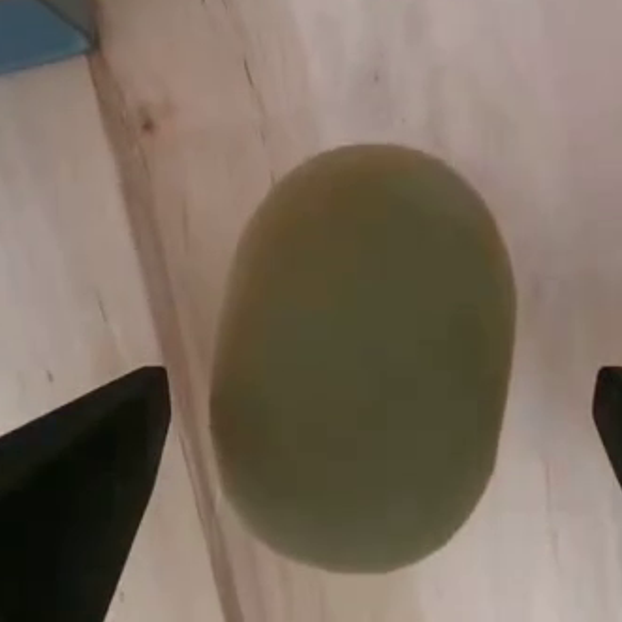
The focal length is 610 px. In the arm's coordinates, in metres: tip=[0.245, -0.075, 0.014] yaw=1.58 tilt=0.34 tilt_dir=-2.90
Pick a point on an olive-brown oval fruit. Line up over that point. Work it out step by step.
Olive-brown oval fruit: pixel (367, 324)
Spot straight below the gripper: (388, 399)
Error right in the image ≈ -0.003 m
Error up in the image ≈ 0.014 m
Image right, in the arm's axes = (cos(yaw), sin(yaw)) = (cos(1.58), sin(1.58)) = (-0.009, 1.000)
Image up, in the arm's axes = (-sin(yaw), cos(yaw)) = (-1.000, -0.009)
Move = error right × image right + error up × image up = -0.003 × (-0.009, 1.000) + 0.014 × (-1.000, -0.009) = (-0.014, -0.003) m
New position = tip + move = (0.245, -0.075) + (-0.014, -0.003) = (0.231, -0.078) m
Distance to move = √((-0.014)² + (-0.003)²) = 0.014 m
Already lined up (within 0.02 m)? 0.014 < 0.02, so yes
